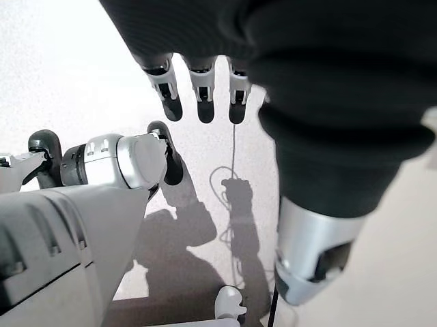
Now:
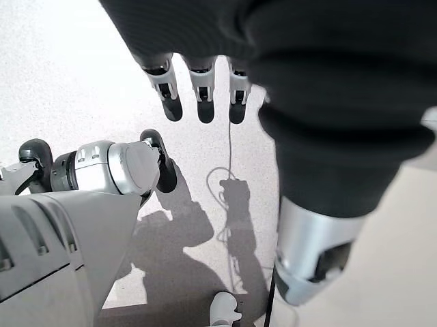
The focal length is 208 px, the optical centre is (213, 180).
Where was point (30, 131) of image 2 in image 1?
[38, 121]
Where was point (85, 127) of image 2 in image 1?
[93, 119]
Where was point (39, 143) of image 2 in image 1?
[48, 134]
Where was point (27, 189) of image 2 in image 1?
[35, 178]
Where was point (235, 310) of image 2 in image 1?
[240, 304]
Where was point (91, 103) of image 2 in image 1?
[99, 95]
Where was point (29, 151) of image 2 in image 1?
[38, 141]
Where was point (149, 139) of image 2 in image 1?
[157, 131]
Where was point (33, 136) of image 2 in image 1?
[41, 127]
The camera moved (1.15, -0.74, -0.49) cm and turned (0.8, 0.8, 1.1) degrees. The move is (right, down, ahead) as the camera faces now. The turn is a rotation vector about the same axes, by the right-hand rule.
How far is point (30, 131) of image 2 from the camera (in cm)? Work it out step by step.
In image 1: (38, 121)
Lens distortion: too large to triangulate
Depth by eye ~ 57.0 cm
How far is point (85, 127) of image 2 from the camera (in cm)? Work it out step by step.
In image 1: (93, 119)
Lens distortion: small
With the camera's turn undone = (93, 119) rotated by (-0.8, -0.8, -1.1) degrees = (88, 124)
Disparity in x = 88 - 85 = 3 px, too small to triangulate
Depth by eye ~ 58.8 cm
